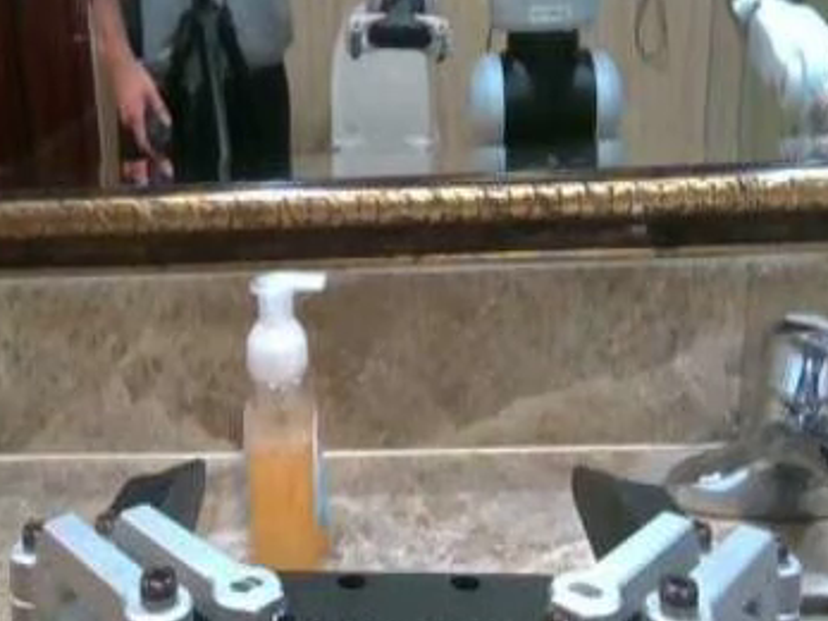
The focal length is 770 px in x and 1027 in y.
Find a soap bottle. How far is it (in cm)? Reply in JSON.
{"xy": [285, 483], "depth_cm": 41.9}
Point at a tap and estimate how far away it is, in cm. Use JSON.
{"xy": [800, 469], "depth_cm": 42.0}
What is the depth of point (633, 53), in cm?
216.0
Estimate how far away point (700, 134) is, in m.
2.203
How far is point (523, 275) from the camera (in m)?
0.499
